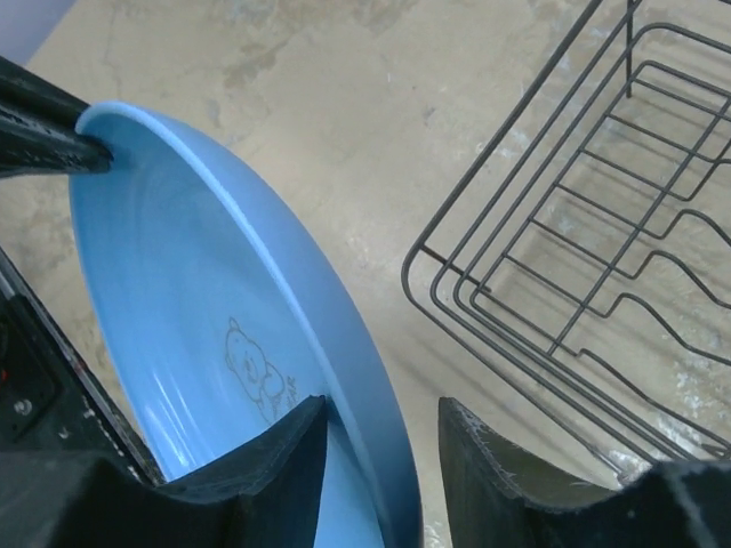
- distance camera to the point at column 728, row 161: 31.5 cm
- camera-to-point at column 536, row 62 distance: 38.2 cm
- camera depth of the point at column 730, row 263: 30.4 cm
